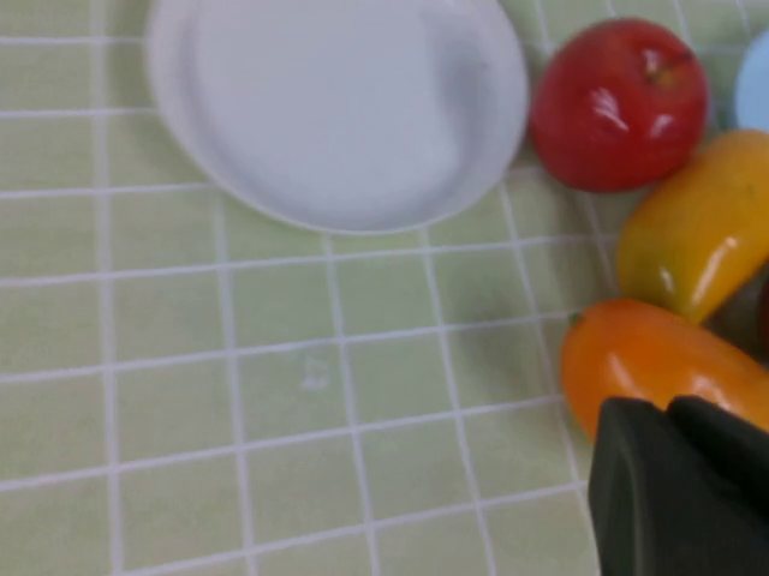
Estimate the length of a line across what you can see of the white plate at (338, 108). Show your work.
Actual size ≈ 17.1 cm
Opposite edges: (161, 116), (525, 116)
Apparent size = 525 - 161 = 364 px
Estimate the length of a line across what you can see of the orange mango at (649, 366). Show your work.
Actual size ≈ 7.7 cm
Opposite edges: (561, 372), (756, 361)
Apparent size = √((756 - 561)² + (372 - 361)²) = 195 px
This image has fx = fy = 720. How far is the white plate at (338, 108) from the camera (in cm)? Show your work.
Depth = focal length · actual size / apparent size = 720 · 17.1 / 364 = 33.8 cm
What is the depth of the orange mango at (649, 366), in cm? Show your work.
Depth = focal length · actual size / apparent size = 720 · 7.7 / 195 = 28.4 cm
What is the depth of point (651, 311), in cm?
30.4
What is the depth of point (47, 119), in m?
0.325
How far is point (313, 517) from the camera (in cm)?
29.2
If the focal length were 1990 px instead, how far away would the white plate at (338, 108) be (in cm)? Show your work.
Depth = focal length · actual size / apparent size = 1990 · 17.1 / 364 = 93.5 cm
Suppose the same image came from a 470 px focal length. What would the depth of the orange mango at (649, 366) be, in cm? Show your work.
Depth = focal length · actual size / apparent size = 470 · 7.7 / 195 = 18.6 cm
